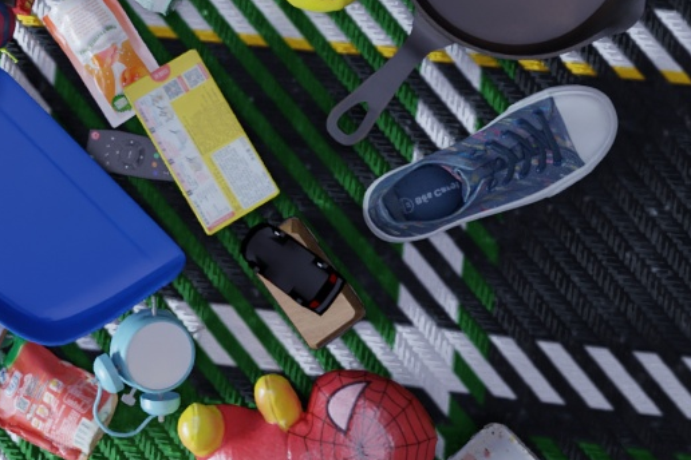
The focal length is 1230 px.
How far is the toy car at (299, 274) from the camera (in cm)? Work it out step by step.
Opposite edges: (246, 234), (335, 297)
Physical size across the view ≈ 9.2 cm
Apparent size = √((335 − 246)² + (297 − 234)²) = 109 px
Depth = focal length × physical size / apparent size = 1230 × 9.2 / 109 = 103.8 cm
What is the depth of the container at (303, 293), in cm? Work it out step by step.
Opposite edges: (260, 225), (341, 335)
Physical size across the view ≈ 12.0 cm
Apparent size = √((341 − 260)² + (335 − 225)²) = 137 px
Depth = focal length × physical size / apparent size = 1230 × 12.0 / 137 = 107.7 cm
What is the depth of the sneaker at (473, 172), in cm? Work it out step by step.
Opposite edges: (375, 235), (613, 106)
Physical size across the view ≈ 23.2 cm
Apparent size = √((613 − 375)² + (235 − 106)²) = 271 px
Depth = focal length × physical size / apparent size = 1230 × 23.2 / 271 = 105.3 cm
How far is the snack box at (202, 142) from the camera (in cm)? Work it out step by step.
Opposite edges: (158, 67), (246, 216)
Physical size across the view ≈ 15.4 cm
Apparent size = √((246 − 158)² + (216 − 67)²) = 173 px
Depth = focal length × physical size / apparent size = 1230 × 15.4 / 173 = 109.5 cm
